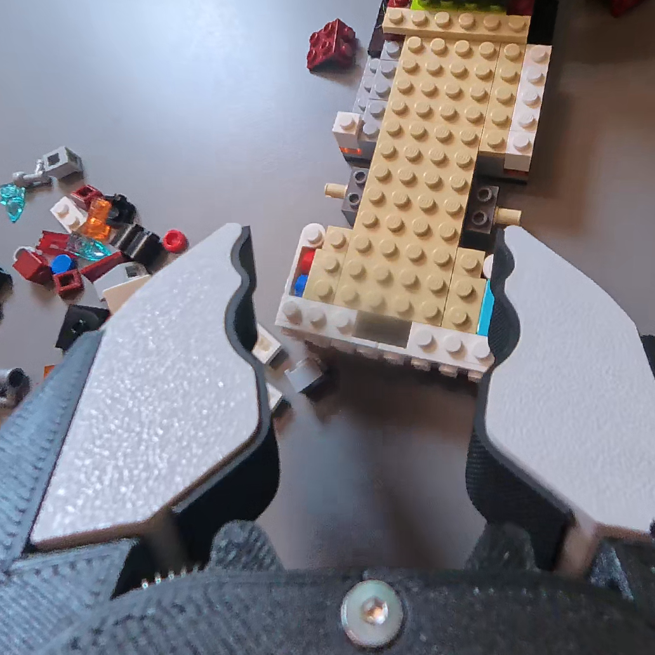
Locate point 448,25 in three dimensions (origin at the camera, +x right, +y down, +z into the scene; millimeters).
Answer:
(41, -101, 155)

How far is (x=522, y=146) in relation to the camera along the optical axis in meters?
0.143

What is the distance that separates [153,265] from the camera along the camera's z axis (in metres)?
0.193

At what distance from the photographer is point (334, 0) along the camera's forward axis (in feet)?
0.641

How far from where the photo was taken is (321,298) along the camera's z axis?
0.500ft

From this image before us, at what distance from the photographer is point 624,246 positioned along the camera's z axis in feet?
0.489

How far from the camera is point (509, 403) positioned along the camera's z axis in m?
0.077

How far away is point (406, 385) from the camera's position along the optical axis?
6.32 inches

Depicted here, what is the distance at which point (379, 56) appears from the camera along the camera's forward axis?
175mm

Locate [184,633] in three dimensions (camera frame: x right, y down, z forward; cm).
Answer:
(-1.3, 2.8, 5.4)

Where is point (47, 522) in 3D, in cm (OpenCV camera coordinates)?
(-3.2, 2.2, 6.8)

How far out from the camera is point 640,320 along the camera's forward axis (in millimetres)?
144
